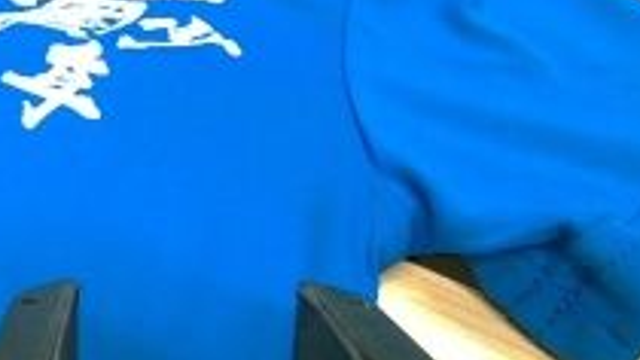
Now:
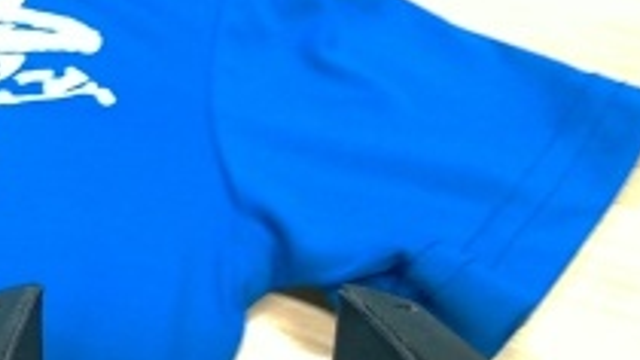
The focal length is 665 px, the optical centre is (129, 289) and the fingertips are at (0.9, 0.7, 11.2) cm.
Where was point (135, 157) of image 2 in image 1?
[262, 110]
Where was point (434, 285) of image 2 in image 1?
[602, 261]
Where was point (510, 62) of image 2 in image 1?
out of view
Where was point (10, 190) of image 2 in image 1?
[129, 138]
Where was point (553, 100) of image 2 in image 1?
out of view
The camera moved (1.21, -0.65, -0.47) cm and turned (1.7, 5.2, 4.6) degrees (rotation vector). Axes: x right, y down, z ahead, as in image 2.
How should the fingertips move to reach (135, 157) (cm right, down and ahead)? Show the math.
In image 1: (262, 110)
Lens distortion: small
Without the rotation = (262, 110) rotated by (-1.7, -5.2, -4.6) degrees = (186, 126)
Shift in x = 186 - 135 = 51 px
Pixels from centre = 186 - 129 = 57 px
Depth = (focal length * move right - pixels from centre * move ahead) / shift = (665 * 1.21 - 57 * (-0.47)) / 51 = (804.65 - (-26.79)) / 51 = 831.44 / 51 = 16.3 cm
Right of the camera = (x - centre x) * depth / focal length = (135 - 129) * 16.3 / 665 = 0.1 cm
Down from the camera = (y - centre y) * depth / focal length = (157 - 289) * 16.3 / 665 = -3.2 cm
From the fingertips = (right, down, depth) - fingertips = (0.1, -3.2, 16.3) - (0.9, 0.7, 11.2) = (-0.8, -3.9, 5.1) cm
Between the fingers? no
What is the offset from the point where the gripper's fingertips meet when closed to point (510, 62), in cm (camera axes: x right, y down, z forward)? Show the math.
In image 1: out of view, so can't triangulate
Depth by eye: about 18.8 cm
Right of the camera: about 10.9 cm
Down from the camera: about -6.5 cm
From the fingertips = (right, down, depth) - fingertips = (10.9, -6.5, 18.8) - (0.9, 0.7, 11.2) = (10.0, -7.2, 7.6) cm
Between the fingers? no
